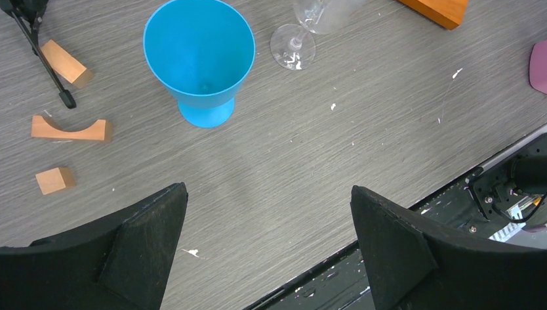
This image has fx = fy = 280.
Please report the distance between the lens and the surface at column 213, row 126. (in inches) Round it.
15 in or so.
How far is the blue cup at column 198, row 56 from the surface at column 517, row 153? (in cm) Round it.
Just about 53 cm.
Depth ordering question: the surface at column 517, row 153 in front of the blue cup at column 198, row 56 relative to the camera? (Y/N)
N
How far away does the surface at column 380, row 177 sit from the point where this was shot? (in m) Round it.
About 0.43 m.
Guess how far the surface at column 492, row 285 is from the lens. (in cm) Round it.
6 cm or so.
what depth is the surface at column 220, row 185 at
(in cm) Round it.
Estimated at 38 cm.
